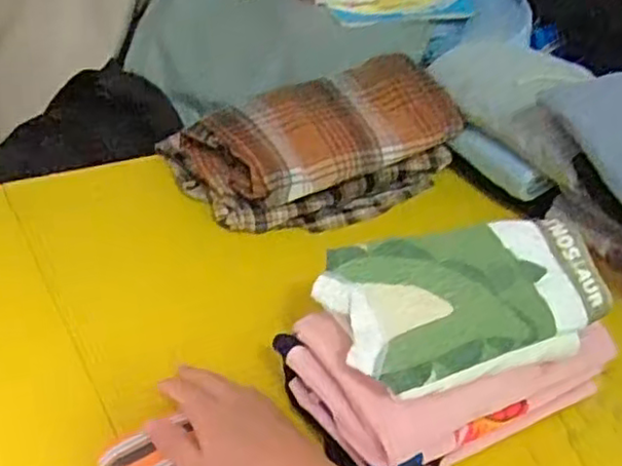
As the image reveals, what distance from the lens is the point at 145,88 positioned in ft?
3.002

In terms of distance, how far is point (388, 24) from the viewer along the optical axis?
98.6 cm

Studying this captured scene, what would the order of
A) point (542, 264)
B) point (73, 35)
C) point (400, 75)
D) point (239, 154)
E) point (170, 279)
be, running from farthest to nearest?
1. point (73, 35)
2. point (400, 75)
3. point (239, 154)
4. point (170, 279)
5. point (542, 264)

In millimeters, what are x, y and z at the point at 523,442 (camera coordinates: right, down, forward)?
(153, 152, 521)

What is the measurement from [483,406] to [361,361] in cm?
11.2

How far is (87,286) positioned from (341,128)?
30.1cm

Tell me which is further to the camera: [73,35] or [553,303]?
[73,35]

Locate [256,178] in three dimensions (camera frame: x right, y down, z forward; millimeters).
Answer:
(-52, -53, 686)

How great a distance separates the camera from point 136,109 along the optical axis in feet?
3.014

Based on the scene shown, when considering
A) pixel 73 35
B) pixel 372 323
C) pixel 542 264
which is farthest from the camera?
pixel 73 35

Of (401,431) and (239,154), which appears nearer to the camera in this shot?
(401,431)

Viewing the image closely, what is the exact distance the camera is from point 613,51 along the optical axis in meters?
1.306

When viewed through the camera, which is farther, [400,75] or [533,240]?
[400,75]

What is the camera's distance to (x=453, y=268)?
49.7 centimetres

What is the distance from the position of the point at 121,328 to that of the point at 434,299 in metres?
0.263

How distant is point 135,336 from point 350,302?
0.201m

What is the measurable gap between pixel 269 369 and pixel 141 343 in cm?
11.0

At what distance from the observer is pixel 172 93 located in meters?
0.959

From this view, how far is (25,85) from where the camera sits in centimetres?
109.3

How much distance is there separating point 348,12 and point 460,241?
0.585m

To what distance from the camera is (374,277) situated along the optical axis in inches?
19.31

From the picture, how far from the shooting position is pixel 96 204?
2.386ft

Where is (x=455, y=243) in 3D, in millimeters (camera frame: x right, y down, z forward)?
(103, 8, 514)
